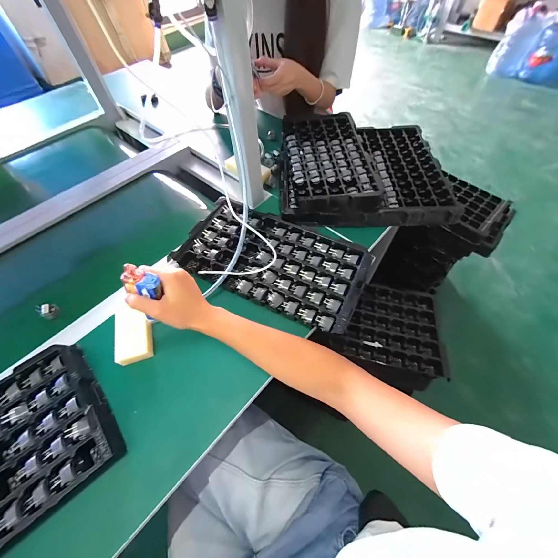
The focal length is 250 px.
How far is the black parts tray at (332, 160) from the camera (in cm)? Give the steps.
Edges: (318, 116), (318, 222)
True size ≈ 27.0 cm
Size in the image = 222 - 116 = 106 px
Distance from the camera = focal length × true size / size in the image = 250 × 27.0 / 106 = 63.7 cm
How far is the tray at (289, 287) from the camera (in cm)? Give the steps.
Edges: (188, 234), (360, 295)
True size ≈ 36.6 cm
Size in the image = √((360 - 188)² + (295 - 234)²) = 182 px
Distance from the camera = focal length × true size / size in the image = 250 × 36.6 / 182 = 50.3 cm
